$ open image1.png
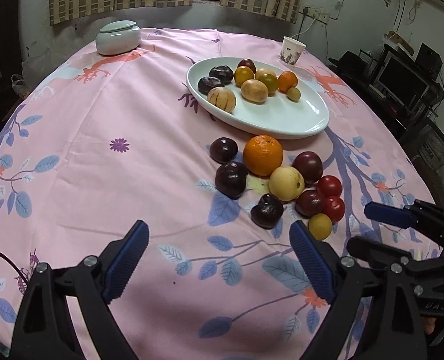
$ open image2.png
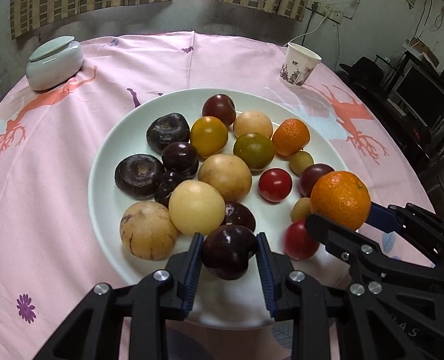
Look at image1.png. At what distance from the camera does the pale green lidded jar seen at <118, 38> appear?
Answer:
About 0.355 metres
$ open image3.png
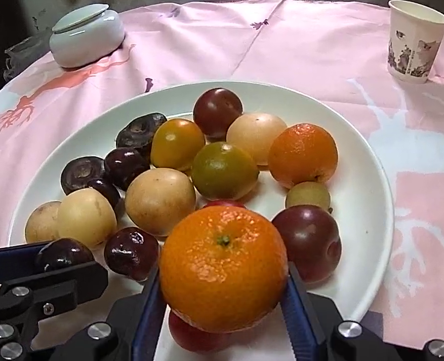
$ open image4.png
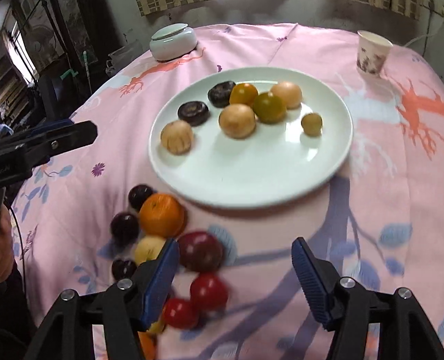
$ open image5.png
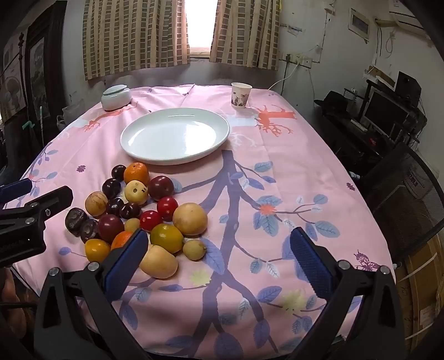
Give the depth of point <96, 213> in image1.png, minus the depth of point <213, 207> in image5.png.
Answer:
-0.098 metres
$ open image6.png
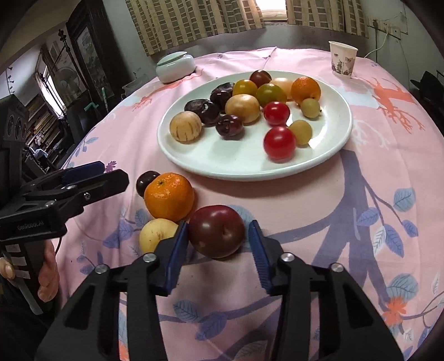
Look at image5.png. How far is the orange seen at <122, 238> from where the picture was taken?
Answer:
About 0.172 metres
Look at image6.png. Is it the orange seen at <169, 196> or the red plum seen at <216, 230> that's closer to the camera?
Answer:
The red plum
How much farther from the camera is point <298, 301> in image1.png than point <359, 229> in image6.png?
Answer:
0.035 metres
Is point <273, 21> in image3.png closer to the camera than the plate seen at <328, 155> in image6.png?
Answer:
No
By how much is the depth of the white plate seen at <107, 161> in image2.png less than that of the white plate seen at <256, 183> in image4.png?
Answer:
0.061 metres
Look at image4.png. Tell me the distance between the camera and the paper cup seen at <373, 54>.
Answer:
About 0.260 metres
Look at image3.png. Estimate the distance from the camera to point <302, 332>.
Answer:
About 0.082 metres
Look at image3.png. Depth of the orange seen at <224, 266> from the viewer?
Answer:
About 0.091 metres
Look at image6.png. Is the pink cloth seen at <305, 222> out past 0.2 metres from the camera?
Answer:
No
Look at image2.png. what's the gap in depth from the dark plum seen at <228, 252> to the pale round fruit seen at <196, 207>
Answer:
About 0.027 metres
